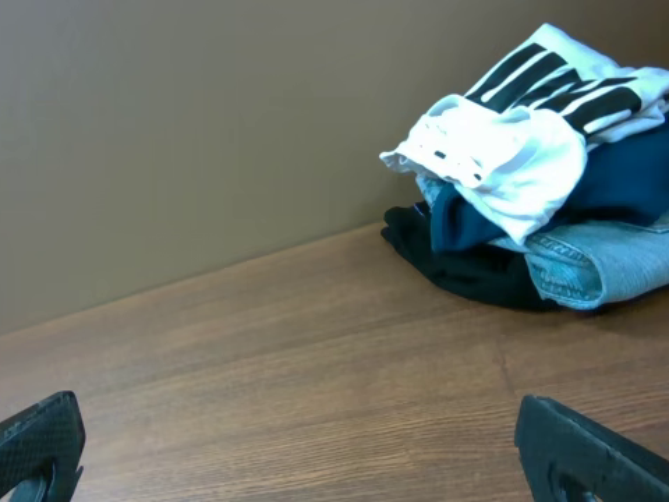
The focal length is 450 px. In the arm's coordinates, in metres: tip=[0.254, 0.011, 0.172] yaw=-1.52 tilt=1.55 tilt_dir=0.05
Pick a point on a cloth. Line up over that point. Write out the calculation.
Cloth: at (600, 262)
Where the gripper would land: below the image
Offset right in the image ≈ 0.162 m
Offset up in the image ≈ 0.199 m
Image right, in the arm's axes = (cos(yaw), sin(yaw)) = (cos(-1.52), sin(-1.52)) = (0.051, -0.999)
Image up, in the arm's axes = (-sin(yaw), cos(yaw)) = (0.999, 0.051)
Move = offset right · image right + offset up · image up = 0.162 · (0.051, -0.999) + 0.199 · (0.999, 0.051) = (0.207, -0.152) m
Target = tip + move = (0.254, 0.011) + (0.207, -0.152) = (0.461, -0.141) m
Length of the move = √(0.207² + (-0.152)²) = 0.257 m
Lined up before the move (within 0.02 m)? 0.257 ≥ 0.02, so no
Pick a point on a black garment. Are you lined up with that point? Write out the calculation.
Black garment: at (482, 272)
Where the gripper would land: below the image
Offset right in the image ≈ 0.099 m
Offset up in the image ≈ 0.259 m
Image right, in the arm's axes = (cos(yaw), sin(yaw)) = (cos(-1.52), sin(-1.52)) = (0.051, -0.999)
Image up, in the arm's axes = (-sin(yaw), cos(yaw)) = (0.999, 0.051)
Move = offset right · image right + offset up · image up = 0.099 · (0.051, -0.999) + 0.259 · (0.999, 0.051) = (0.264, -0.086) m
Target = tip + move = (0.254, 0.011) + (0.264, -0.086) = (0.518, -0.075) m
Length of the move = √(0.264² + (-0.086)²) = 0.278 m
Lined up (within 0.02 m)? 0.278 ≥ 0.02, so no
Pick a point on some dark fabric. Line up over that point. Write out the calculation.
Dark fabric: at (650, 168)
Where the gripper would land: below the image
Offset right in the image ≈ 0.228 m
Offset up in the image ≈ 0.250 m
Image right, in the arm's axes = (cos(yaw), sin(yaw)) = (cos(-1.52), sin(-1.52)) = (0.051, -0.999)
Image up, in the arm's axes = (-sin(yaw), cos(yaw)) = (0.999, 0.051)
Move = offset right · image right + offset up · image up = 0.228 · (0.051, -0.999) + 0.250 · (0.999, 0.051) = (0.261, -0.215) m
Target = tip + move = (0.254, 0.011) + (0.261, -0.215) = (0.515, -0.204) m
Length of the move = √(0.261² + (-0.215)²) = 0.338 m
Lined up before the move (within 0.02 m)? 0.338 ≥ 0.02, so no
